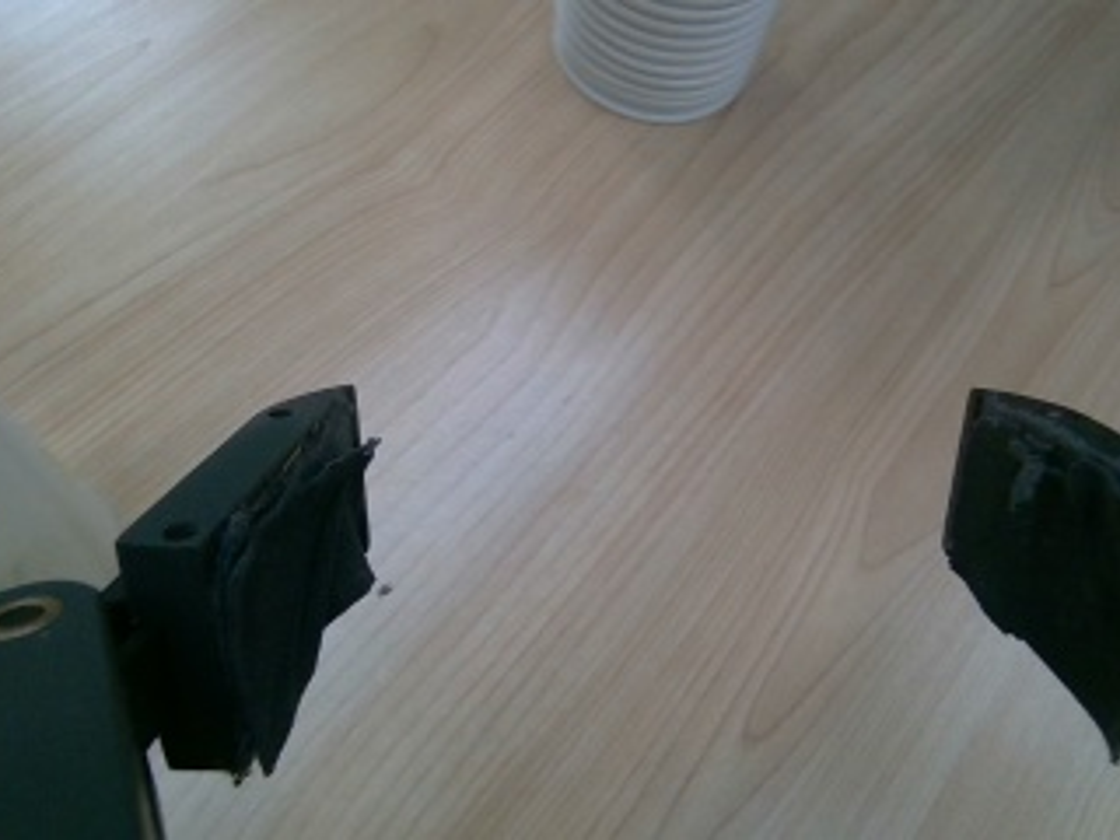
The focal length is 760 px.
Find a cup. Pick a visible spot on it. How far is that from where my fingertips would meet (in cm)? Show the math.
Where the fingertips would meet: at (645, 471), depth ~ 11.4 cm
Cup: at (656, 57), depth ~ 23.9 cm
Forward = object depth - fingertip depth = 23.9 - 11.4 = 12.5 cm
Right of the fingertips ~ 1.4 cm
Down from the fingertips ~ -12.2 cm
Straight-line distance = sqrt(forward**2 + right**2 + down**2) = sqrt(12.5**2 + 1.4**2 + (-12.2)**2) = 17.5 cm
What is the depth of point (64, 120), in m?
0.237
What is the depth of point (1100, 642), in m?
0.076
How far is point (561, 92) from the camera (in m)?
0.264
